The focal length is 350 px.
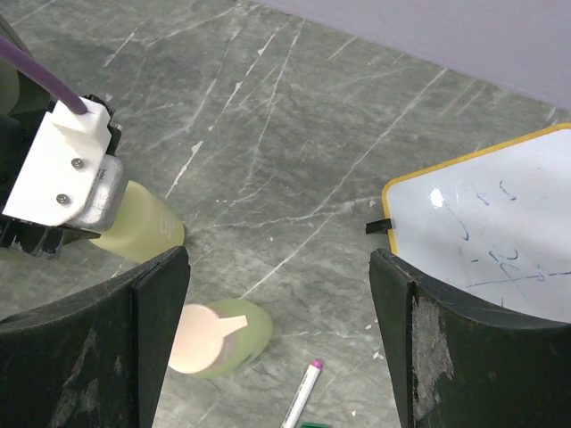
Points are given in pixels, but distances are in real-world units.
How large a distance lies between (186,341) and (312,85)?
16.46 inches

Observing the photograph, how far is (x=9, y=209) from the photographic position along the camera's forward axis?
0.559 ft

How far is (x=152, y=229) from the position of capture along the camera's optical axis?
375 millimetres

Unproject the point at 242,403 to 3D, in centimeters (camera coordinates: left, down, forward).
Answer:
(5.7, 21.9, 39.8)

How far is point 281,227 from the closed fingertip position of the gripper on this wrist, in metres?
0.31

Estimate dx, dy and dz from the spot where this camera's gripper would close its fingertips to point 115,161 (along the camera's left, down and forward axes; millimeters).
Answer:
(94, -44, 43)

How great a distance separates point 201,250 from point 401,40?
0.43 meters

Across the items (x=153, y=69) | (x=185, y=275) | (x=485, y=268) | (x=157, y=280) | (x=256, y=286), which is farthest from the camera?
(x=153, y=69)

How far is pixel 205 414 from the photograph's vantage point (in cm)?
39.6

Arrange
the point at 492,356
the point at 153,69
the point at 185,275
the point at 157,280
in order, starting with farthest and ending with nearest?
the point at 153,69
the point at 185,275
the point at 157,280
the point at 492,356

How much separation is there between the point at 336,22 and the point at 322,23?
1.02 inches

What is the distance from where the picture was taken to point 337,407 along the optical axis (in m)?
0.39

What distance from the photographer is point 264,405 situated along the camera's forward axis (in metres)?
0.40

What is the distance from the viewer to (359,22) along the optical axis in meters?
0.54

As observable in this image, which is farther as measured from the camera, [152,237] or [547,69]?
[547,69]

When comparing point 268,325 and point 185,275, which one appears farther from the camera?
point 268,325

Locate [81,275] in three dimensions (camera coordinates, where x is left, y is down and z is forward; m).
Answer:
(0.278, 0.085, 0.458)

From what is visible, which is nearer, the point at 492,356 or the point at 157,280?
the point at 492,356

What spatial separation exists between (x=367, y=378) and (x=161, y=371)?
0.34 meters

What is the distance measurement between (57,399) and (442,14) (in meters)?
0.56

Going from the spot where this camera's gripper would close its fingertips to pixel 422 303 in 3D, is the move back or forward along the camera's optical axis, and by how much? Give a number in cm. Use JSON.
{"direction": "back", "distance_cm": 5.6}

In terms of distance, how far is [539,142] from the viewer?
349 mm

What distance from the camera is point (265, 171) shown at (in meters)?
0.49

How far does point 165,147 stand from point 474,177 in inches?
16.19

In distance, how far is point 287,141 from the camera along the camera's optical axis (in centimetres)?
50.5

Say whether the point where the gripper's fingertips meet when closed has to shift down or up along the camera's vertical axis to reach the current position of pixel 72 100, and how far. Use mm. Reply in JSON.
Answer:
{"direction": "up", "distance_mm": 67}

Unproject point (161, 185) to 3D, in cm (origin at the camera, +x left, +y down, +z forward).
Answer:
(18.5, -3.7, 49.5)
